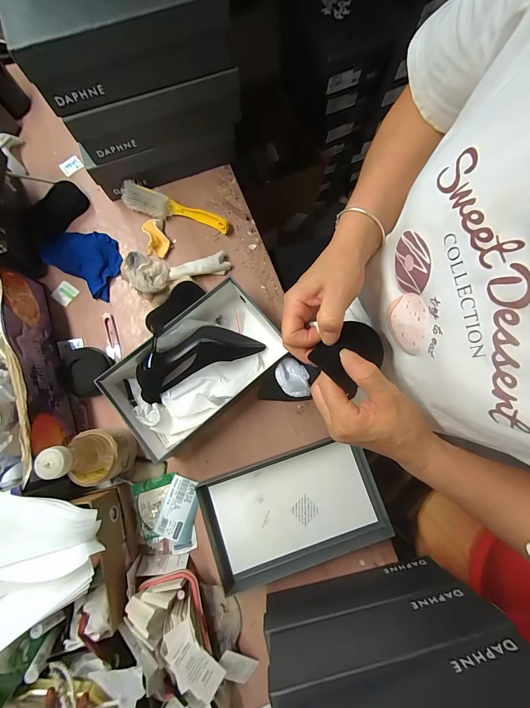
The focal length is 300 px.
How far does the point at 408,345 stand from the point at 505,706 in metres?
0.35

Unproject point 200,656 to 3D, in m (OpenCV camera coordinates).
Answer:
(-0.099, 0.464, 0.462)

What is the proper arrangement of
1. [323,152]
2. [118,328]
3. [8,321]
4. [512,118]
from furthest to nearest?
1. [323,152]
2. [118,328]
3. [8,321]
4. [512,118]

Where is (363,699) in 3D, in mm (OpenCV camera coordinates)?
(105, 370, 323)

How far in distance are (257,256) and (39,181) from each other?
0.47 metres

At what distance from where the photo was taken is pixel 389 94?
930mm

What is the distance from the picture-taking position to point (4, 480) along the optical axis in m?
0.48

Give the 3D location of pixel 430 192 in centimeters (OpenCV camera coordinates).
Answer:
(12.7, -12.4, 23.1)

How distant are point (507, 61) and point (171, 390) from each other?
0.54 meters

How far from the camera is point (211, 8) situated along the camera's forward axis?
0.41 m

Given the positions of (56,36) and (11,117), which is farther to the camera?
(11,117)

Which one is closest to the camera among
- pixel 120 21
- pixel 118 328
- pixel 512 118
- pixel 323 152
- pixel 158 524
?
pixel 512 118

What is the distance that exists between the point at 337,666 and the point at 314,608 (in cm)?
11.0

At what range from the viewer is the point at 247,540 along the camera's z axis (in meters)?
0.54

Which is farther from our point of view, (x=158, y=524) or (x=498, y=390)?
(x=158, y=524)

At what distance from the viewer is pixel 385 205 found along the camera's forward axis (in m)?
0.30

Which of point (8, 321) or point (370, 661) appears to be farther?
point (8, 321)

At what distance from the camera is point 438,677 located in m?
0.32

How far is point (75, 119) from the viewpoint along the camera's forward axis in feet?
1.57

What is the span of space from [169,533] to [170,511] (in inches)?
1.40

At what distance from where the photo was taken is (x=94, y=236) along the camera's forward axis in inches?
24.43

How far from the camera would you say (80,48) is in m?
0.40

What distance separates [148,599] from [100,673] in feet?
0.33
